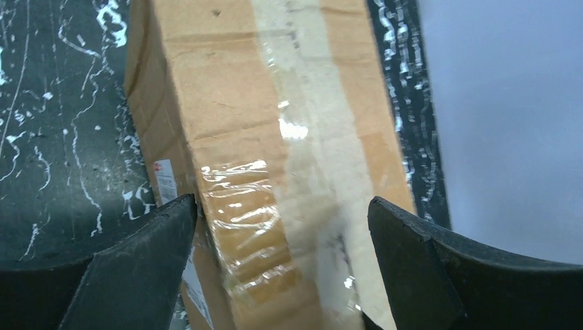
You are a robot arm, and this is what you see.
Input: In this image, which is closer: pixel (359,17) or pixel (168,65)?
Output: Pixel (168,65).
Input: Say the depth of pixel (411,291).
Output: Around 9.9cm.
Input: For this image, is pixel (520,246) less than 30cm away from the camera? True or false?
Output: False.
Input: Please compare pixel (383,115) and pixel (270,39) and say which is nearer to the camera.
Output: Pixel (270,39).
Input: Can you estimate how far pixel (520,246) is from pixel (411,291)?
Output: Around 54.9cm.
